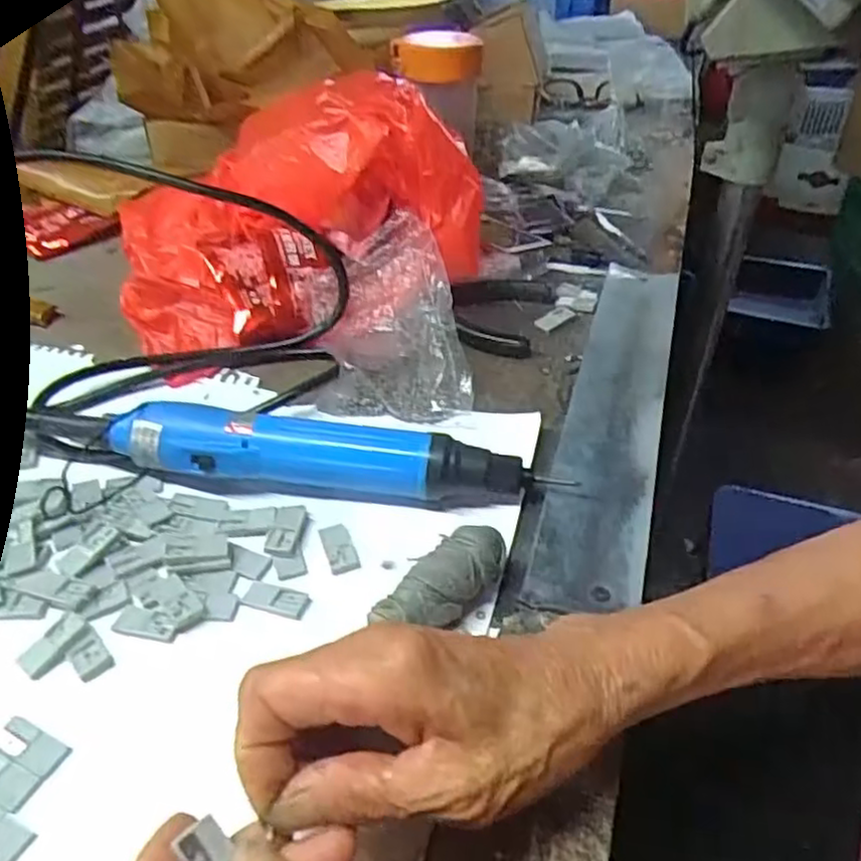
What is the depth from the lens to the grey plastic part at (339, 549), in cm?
34.5
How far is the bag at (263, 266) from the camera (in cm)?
50.8
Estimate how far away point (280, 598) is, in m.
0.321
